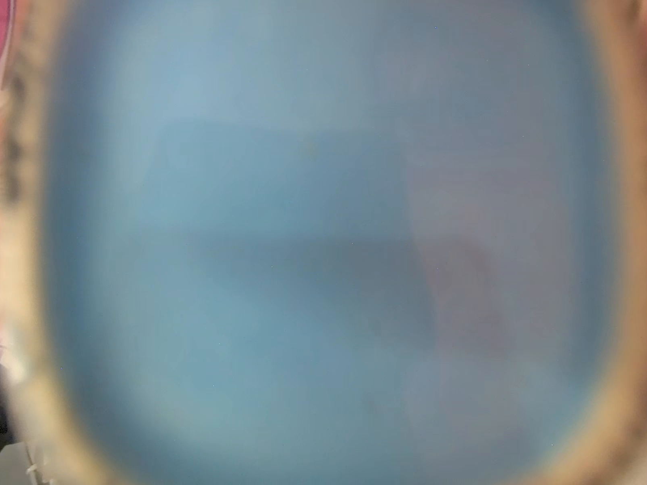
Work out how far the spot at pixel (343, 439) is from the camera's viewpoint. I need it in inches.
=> 4.1 in
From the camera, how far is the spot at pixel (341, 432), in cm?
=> 10.5 cm
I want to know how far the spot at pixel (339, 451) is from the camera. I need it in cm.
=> 10.3 cm
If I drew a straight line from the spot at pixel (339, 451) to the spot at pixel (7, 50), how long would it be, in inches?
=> 26.9 in
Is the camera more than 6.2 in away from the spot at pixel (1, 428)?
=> yep
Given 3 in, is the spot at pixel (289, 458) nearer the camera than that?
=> nope
